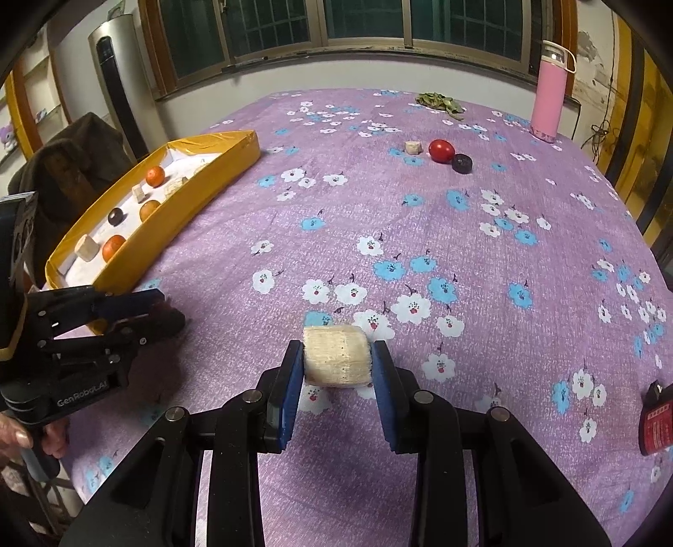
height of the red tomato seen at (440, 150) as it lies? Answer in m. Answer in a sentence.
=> As it sits, the red tomato seen at (440, 150) is 0.026 m tall.
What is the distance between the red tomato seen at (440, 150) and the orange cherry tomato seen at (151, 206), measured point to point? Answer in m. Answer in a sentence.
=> The actual distance between the red tomato seen at (440, 150) and the orange cherry tomato seen at (151, 206) is close to 0.341 m.
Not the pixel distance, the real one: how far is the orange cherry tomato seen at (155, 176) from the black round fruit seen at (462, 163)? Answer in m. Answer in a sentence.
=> The real-world distance between the orange cherry tomato seen at (155, 176) and the black round fruit seen at (462, 163) is approximately 0.424 m.
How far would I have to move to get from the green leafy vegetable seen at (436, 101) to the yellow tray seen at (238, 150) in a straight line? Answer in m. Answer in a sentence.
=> The distance separating the green leafy vegetable seen at (436, 101) and the yellow tray seen at (238, 150) is roughly 0.421 m.
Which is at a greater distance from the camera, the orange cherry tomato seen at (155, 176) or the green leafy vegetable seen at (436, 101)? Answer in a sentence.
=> Seen from the camera, of the orange cherry tomato seen at (155, 176) and the green leafy vegetable seen at (436, 101) the further one is the green leafy vegetable.
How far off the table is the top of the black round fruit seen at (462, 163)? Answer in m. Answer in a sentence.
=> The top of the black round fruit seen at (462, 163) is 0.017 m above the table.
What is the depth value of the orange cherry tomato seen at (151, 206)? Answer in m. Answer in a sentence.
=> Along the camera's viewing axis, the orange cherry tomato seen at (151, 206) is 0.235 m out.
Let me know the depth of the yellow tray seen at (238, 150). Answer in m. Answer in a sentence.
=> The camera sees the yellow tray seen at (238, 150) at a depth of 0.272 m.
